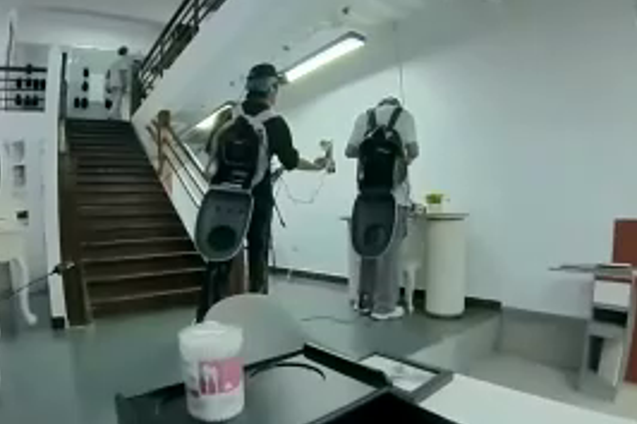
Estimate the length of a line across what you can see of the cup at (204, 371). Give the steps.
Actual size ≈ 5.2 cm
Edges: (183, 371), (243, 371)
Size in the image = 243 − 183 = 60 px
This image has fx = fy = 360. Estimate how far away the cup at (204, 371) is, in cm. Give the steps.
Depth = focal length × actual size / size in the image = 360 × 5.2 / 60 = 31.2 cm
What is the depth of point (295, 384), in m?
0.374
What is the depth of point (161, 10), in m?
5.767
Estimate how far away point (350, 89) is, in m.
3.662
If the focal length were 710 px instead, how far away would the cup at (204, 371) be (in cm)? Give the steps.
Depth = focal length × actual size / size in the image = 710 × 5.2 / 60 = 61.5 cm
